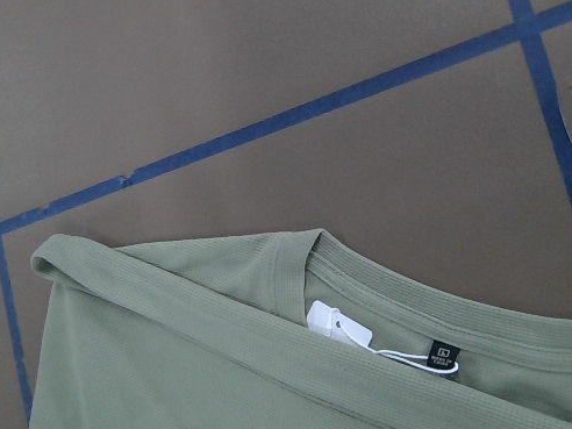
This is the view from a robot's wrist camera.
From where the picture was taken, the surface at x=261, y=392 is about 32 cm away.
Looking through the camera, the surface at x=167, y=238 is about 35 cm away.
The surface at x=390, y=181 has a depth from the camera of 31 cm.
